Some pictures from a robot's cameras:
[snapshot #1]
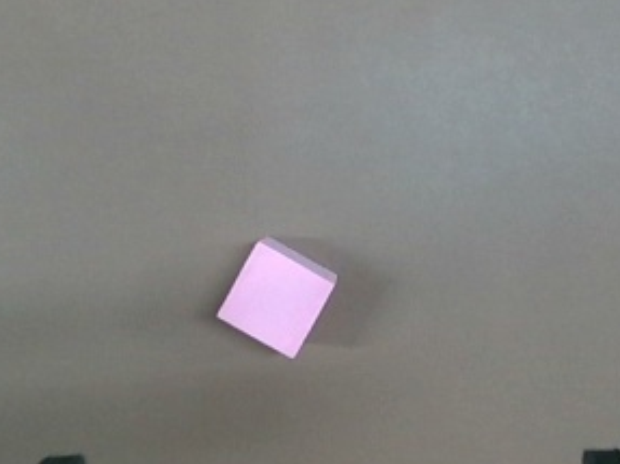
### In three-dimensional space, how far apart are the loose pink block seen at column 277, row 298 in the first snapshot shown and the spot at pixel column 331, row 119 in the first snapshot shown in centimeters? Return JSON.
{"answer_cm": 14.6}

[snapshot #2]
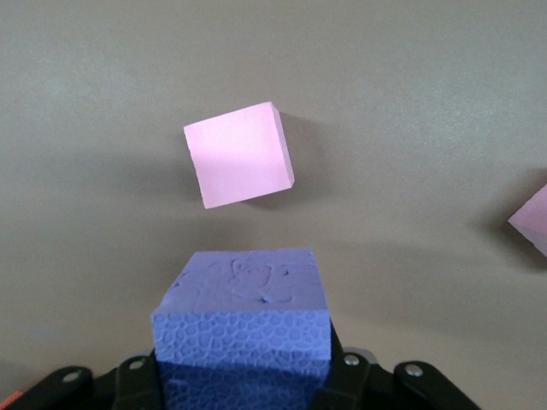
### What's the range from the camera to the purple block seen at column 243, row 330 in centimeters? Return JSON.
{"answer_cm": 10.8}

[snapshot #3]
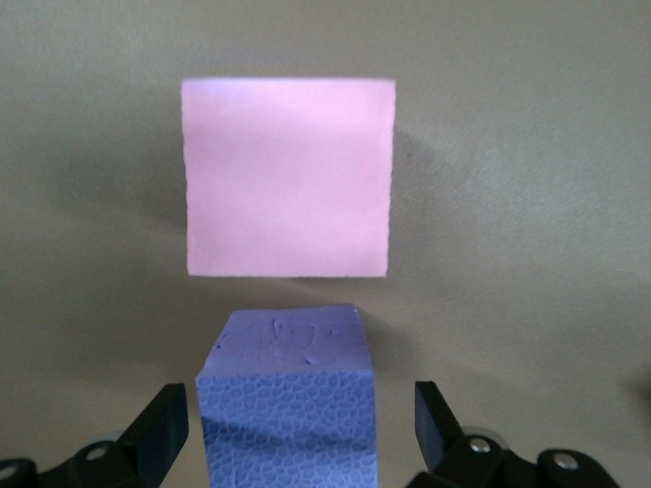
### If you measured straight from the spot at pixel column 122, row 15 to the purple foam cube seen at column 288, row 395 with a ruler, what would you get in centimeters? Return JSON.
{"answer_cm": 16.5}

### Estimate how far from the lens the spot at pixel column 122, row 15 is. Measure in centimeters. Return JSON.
{"answer_cm": 16.2}

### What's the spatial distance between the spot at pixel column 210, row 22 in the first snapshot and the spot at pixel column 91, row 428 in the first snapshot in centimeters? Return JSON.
{"answer_cm": 32.4}

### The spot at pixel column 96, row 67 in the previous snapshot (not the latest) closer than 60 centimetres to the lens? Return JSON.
{"answer": true}

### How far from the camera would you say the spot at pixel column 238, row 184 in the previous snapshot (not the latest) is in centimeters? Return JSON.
{"answer_cm": 22.7}

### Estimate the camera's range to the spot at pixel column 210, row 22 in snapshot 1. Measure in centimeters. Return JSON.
{"answer_cm": 64.2}

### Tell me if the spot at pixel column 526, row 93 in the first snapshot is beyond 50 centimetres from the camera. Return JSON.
{"answer": true}

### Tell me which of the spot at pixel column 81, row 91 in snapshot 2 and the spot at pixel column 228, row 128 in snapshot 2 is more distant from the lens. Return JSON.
{"answer": "spot at pixel column 81, row 91 in snapshot 2"}

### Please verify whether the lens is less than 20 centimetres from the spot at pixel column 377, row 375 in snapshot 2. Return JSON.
{"answer": true}

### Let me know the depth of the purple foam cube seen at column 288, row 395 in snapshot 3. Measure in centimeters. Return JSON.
{"answer_cm": 12.5}

